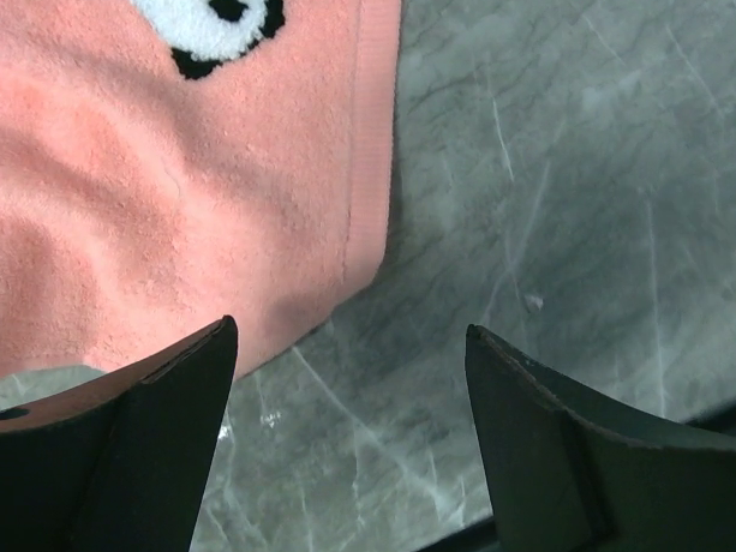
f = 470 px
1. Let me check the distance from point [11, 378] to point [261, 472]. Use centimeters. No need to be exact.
12
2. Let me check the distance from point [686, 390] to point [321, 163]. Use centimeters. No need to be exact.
17
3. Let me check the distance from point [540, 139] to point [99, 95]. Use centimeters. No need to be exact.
16
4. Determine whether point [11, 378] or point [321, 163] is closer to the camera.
point [321, 163]
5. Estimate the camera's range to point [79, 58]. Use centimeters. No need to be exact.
17
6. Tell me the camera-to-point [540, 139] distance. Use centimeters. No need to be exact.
18
